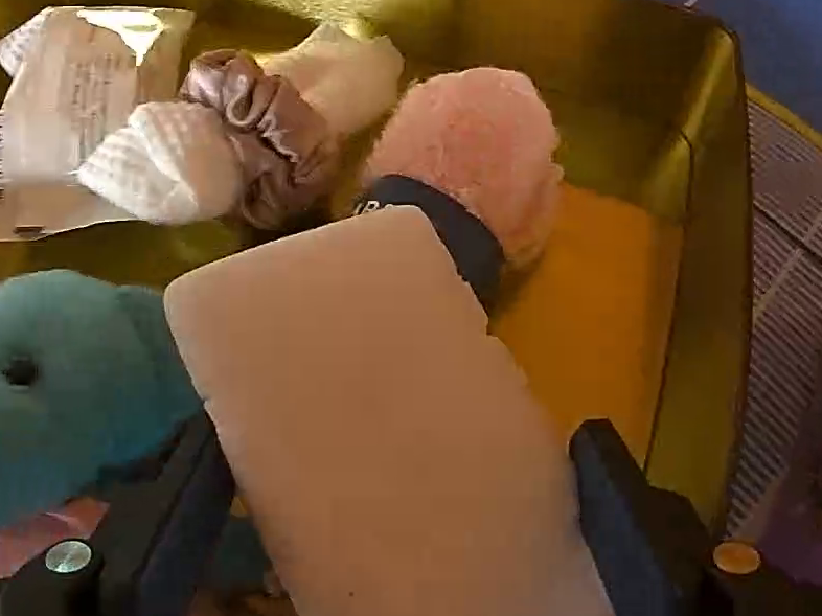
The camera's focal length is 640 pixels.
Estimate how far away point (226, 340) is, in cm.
10.9
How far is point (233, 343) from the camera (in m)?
0.109
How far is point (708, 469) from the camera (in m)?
0.111
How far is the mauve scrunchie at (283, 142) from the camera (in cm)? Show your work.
Real span ≈ 4.9 cm
Edge pixels: (223, 50), (305, 208)
Span in the image = √((305 - 223)² + (208 - 50)²) = 178 px
Distance from the camera = focal length × real span / span in the image = 640 × 4.9 / 178 = 17.6 cm
